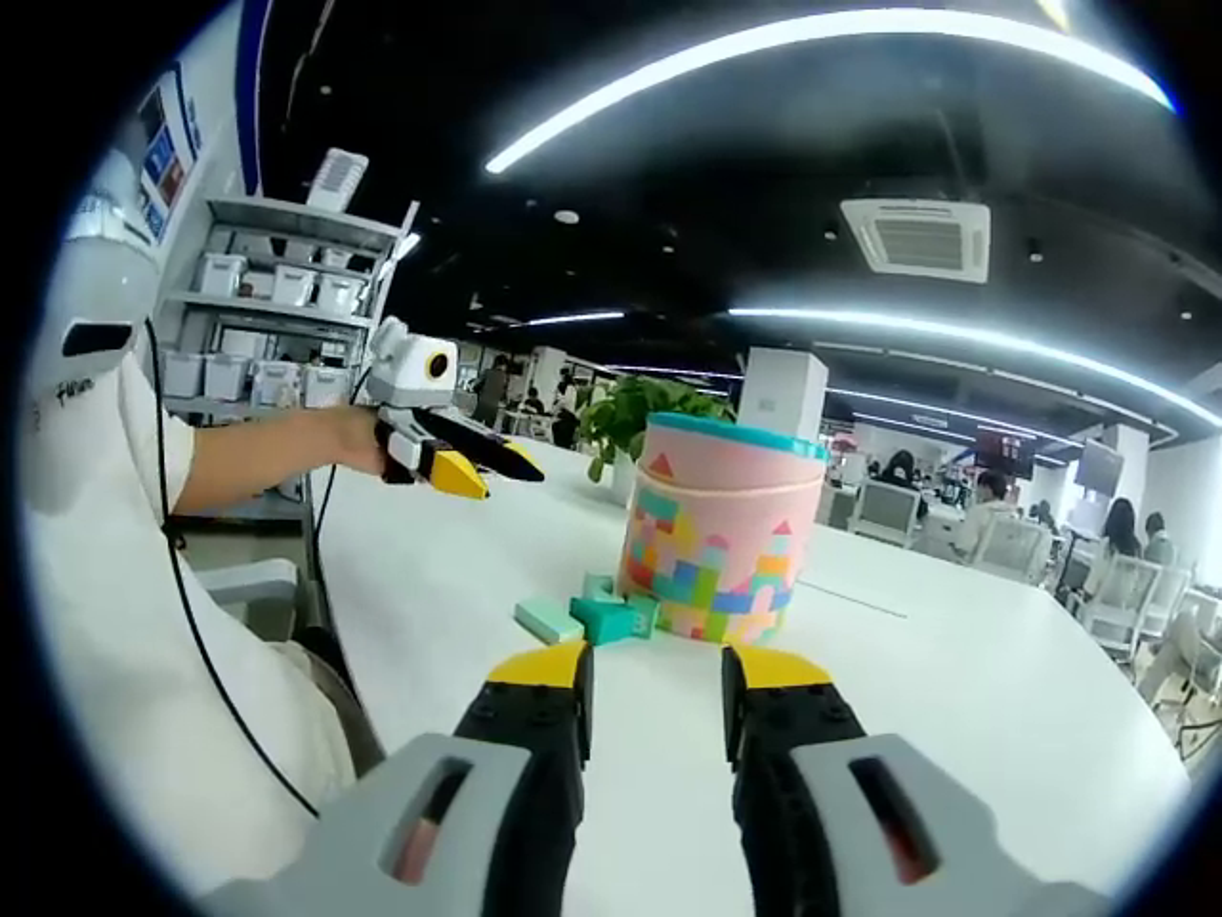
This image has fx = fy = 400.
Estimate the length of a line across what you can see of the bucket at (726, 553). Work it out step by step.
Actual size ≈ 18.1 cm
Edge pixels: (629, 512), (806, 550)
Size in pixels = √((806 − 629)² + (550 − 512)²) = 181 px
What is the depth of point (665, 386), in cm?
79.1
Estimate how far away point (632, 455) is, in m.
0.782
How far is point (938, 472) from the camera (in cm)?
463.2
